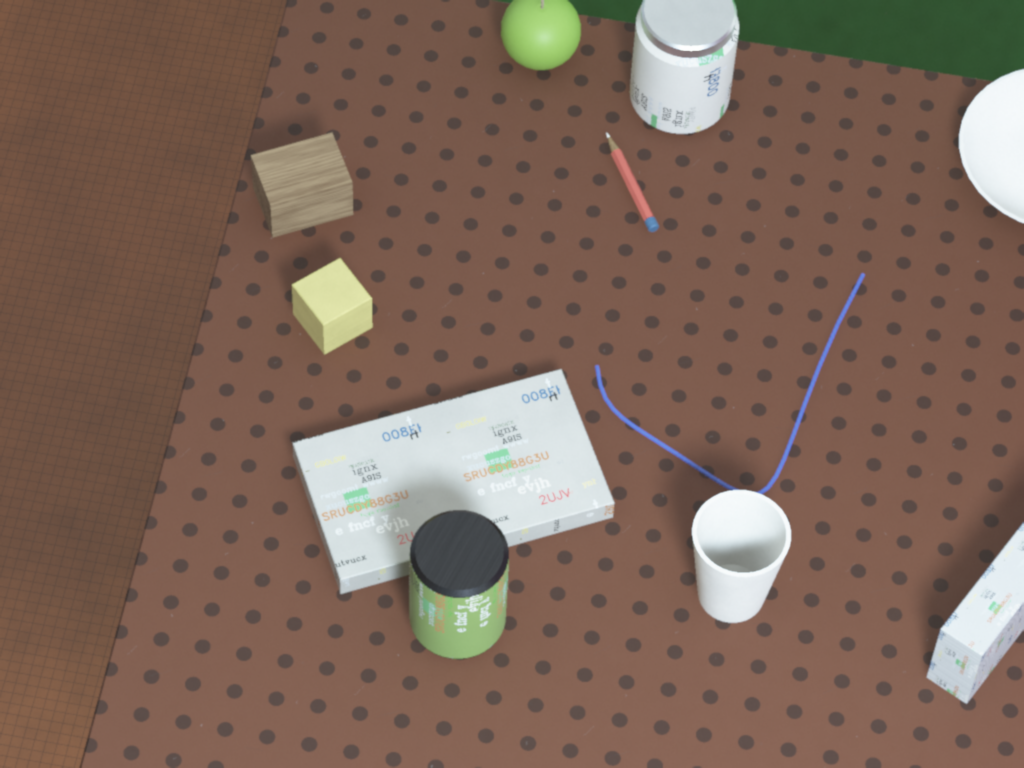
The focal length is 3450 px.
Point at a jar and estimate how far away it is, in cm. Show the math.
Position in the image: (683, 62)
Endpoints: (633, 60), (733, 69)
Size in the image = sqrt((733 - 633)^2 + (69 - 60)^2) = 100 px
Physical size: about 8.2 cm
Distance from the camera = focal length * physical size / size in the image = 3450 * 8.2 / 100 = 282.9 cm
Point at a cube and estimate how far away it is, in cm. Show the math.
Position in the image: (332, 306)
Endpoints: (313, 273), (351, 338)
Size in the image = sqrt((351 - 313)^2 + (338 - 273)^2) = 75 px
Physical size: about 6.1 cm
Distance from the camera = focal length * physical size / size in the image = 3450 * 6.1 / 75 = 280.6 cm
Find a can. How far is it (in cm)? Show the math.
Position in the image: (458, 584)
Endpoints: (410, 583), (506, 585)
Size in the image = sqrt((506 - 410)^2 + (585 - 583)^2) = 96 px
Physical size: about 7.1 cm
Distance from the camera = focal length * physical size / size in the image = 3450 * 7.1 / 96 = 255.2 cm
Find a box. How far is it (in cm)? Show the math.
Position in the image: (450, 465)
Endpoints: (315, 518), (589, 441)
Size in the image = sqrt((589 - 315)^2 + (518 - 441)^2) = 285 px
Physical size: about 22.4 cm
Distance from the camera = focal length * physical size / size in the image = 3450 * 22.4 / 285 = 271.2 cm
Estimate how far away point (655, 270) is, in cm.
282.9
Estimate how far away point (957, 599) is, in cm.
268.1
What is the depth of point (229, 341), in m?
2.784
